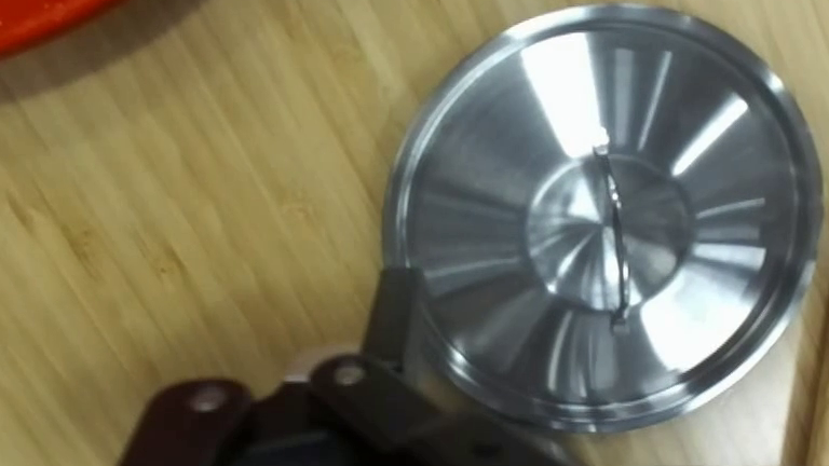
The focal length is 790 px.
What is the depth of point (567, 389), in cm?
22.9
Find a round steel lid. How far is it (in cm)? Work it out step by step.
Location: (605, 217)
Endpoints: (384, 217), (820, 217)
Size in pixels = 820 - 384 = 436 px
Physical size ≈ 12.1 cm
Depth = focal length * physical size / size in pixels = 790 * 12.1 / 436 = 21.9 cm
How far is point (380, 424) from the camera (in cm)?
10.2
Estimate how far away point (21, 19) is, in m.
0.179
